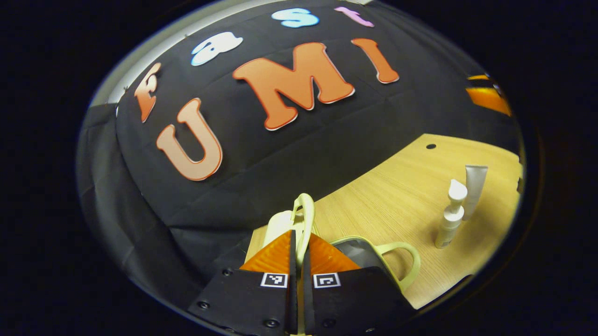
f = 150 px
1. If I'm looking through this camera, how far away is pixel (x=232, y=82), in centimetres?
42.8
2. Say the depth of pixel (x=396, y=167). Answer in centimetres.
57.9
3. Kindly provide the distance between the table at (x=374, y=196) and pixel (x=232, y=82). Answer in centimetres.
73.5
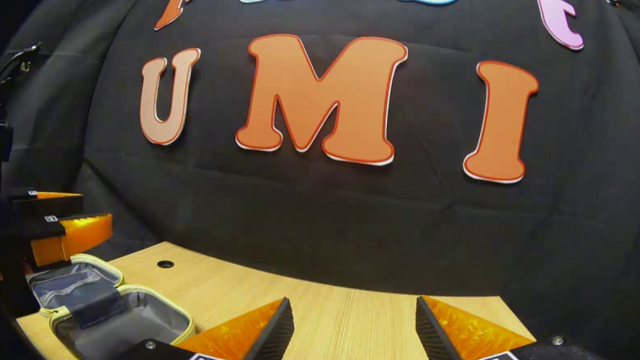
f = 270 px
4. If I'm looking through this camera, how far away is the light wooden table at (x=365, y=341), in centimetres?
44.0
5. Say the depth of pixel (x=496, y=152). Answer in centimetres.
49.8
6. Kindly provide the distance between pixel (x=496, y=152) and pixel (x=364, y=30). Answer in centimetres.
44.6
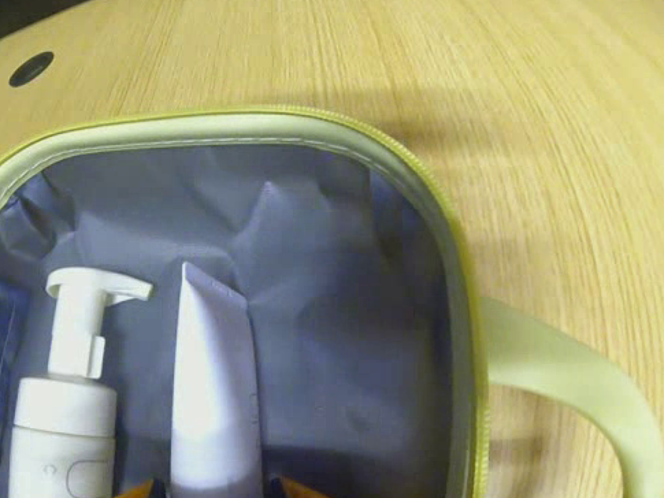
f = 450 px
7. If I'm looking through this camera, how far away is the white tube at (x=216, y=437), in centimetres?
12.6
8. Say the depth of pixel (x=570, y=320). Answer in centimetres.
18.1
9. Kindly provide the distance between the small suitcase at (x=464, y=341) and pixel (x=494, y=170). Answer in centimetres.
13.3
